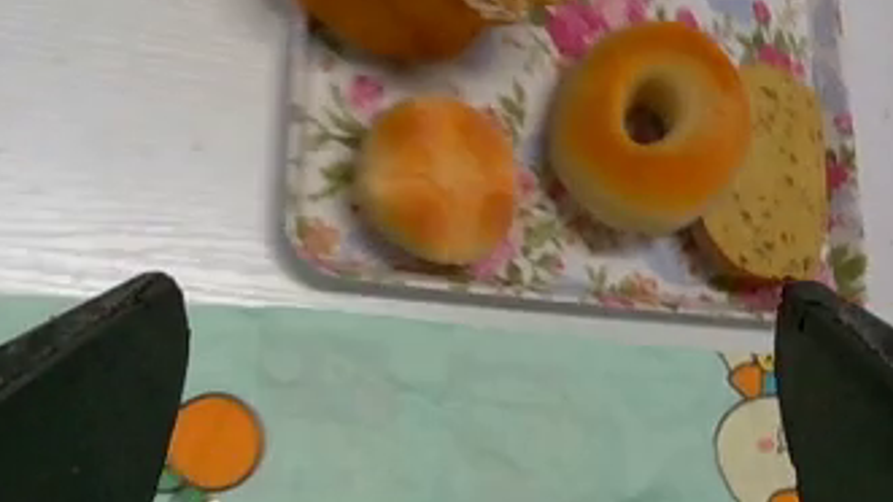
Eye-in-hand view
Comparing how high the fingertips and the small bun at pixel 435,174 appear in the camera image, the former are lower.
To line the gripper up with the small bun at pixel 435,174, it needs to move 2.5 centimeters left.
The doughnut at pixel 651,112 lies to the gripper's right.
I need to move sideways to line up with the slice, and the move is 11.6 centimeters right.
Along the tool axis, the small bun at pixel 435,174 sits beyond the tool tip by 16.8 centimeters.
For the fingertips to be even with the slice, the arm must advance 20.5 centimeters.
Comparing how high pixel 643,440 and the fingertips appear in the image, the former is lower.
